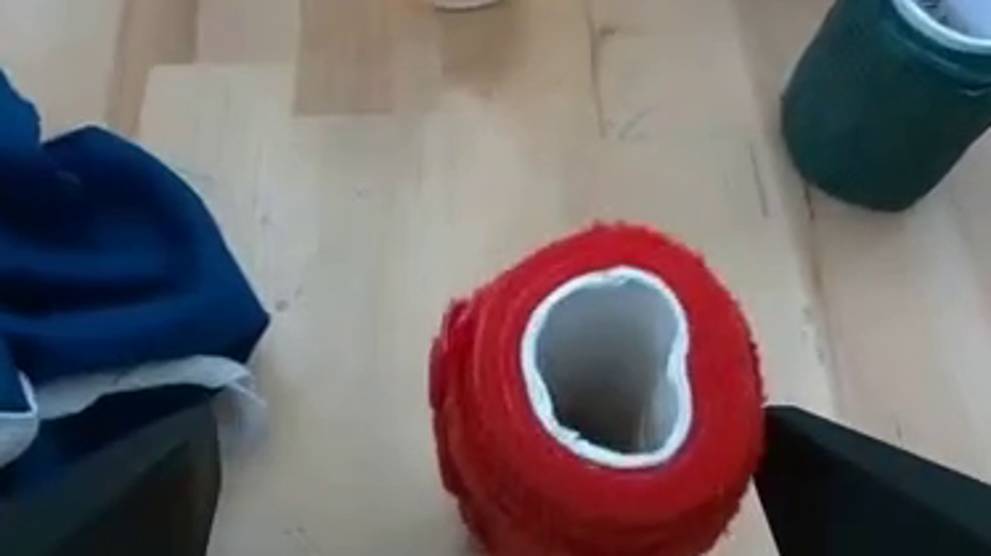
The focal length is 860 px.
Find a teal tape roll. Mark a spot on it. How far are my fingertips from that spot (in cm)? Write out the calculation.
Where the fingertips would meet: pixel (495, 438), depth ≈ 11.0 cm
Teal tape roll: pixel (928, 54), depth ≈ 18.8 cm
Ahead = object depth − fingertip depth = 18.8 − 11.0 = 7.8 cm
Right of the fingertips ≈ 10.3 cm
Down from the fingertips ≈ -7.1 cm
Distance = √(ahead² + right² + down²) = √(7.8² + 10.3² + (-7.1)²) = 14.7 cm
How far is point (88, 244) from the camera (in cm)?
16.1
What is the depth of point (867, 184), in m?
0.221
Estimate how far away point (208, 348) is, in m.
0.168
